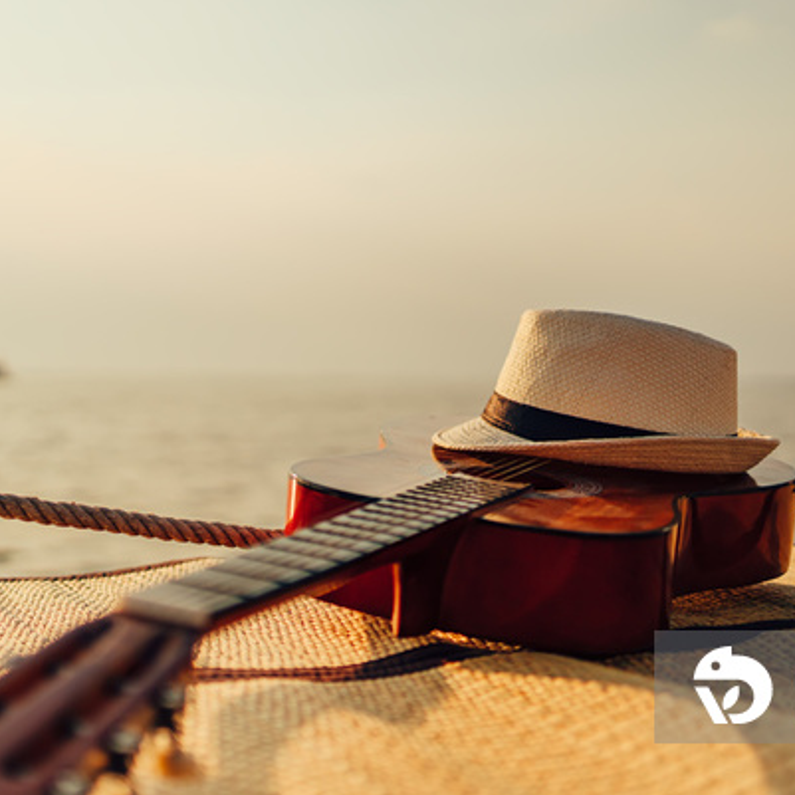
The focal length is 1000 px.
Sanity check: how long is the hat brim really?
11.2 in
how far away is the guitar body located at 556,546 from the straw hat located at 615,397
10.2 in
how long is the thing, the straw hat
11.9 in
